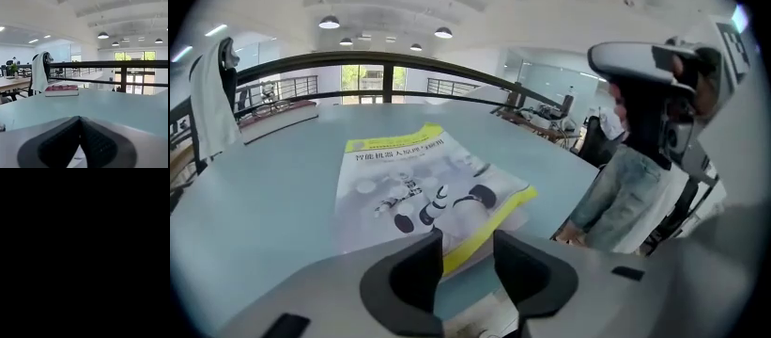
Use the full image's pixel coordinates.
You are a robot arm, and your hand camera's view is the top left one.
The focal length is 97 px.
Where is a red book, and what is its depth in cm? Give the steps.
Location: (61, 89)
Edges: (45, 90), (77, 90)
Size in pixels = 77 - 45 = 32 px
Actual size ~ 28.0 cm
Depth = focal length * actual size / size in pixels = 97 * 28.0 / 32 = 84.9 cm
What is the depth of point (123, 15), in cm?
523.3
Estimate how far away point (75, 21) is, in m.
5.292
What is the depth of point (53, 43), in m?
6.063
